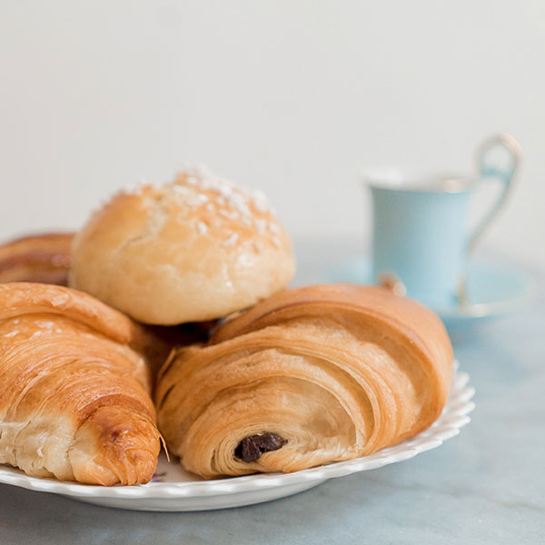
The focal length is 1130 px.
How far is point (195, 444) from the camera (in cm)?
41.7
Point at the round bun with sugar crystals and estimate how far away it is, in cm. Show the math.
Position in the image: (182, 251)
Opposite edges: (73, 258), (291, 243)
Apparent size = √((291 − 73)² + (258 − 243)²) = 219 px
Real size ≈ 8.8 cm
Distance = focal length × real size ÷ apparent size = 1130 × 8.8 ÷ 219 = 45.4 cm
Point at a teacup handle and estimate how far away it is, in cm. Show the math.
Position in the image: (495, 173)
Opposite edges: (470, 252), (505, 133)
Apparent size = √((505 − 470)² + (252 − 133)²) = 124 px
Real size ≈ 7.0 cm
Distance = focal length × real size ÷ apparent size = 1130 × 7.0 ÷ 124 = 63.8 cm
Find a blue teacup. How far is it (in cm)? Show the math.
Position in the image: (432, 225)
Opposite edges: (389, 285), (500, 134)
Apparent size = √((500 − 389)² + (285 − 134)²) = 187 px
Real size ≈ 10.4 cm
Distance = focal length × real size ÷ apparent size = 1130 × 10.4 ÷ 187 = 62.8 cm
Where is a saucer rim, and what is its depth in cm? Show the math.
Position in the image: (467, 307)
Opposite edges: (325, 274), (536, 298)
Apparent size = √((536 − 325)² + (298 − 274)²) = 212 px
Real size ≈ 10.5 cm
Distance = focal length × real size ÷ apparent size = 1130 × 10.5 ÷ 212 = 56.0 cm
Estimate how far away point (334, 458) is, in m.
0.410
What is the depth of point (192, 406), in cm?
42.7
